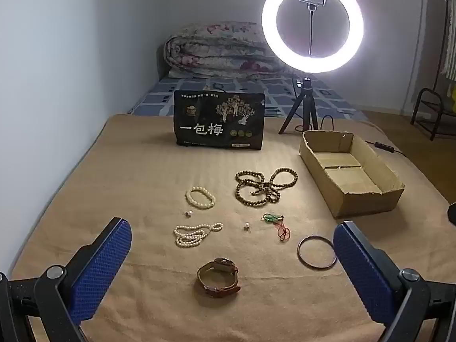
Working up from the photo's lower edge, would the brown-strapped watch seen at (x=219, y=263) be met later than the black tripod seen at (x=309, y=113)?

no

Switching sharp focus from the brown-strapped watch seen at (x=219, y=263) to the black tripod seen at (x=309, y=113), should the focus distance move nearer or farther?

farther

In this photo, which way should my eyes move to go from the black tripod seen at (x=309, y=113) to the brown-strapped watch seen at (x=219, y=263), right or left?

left

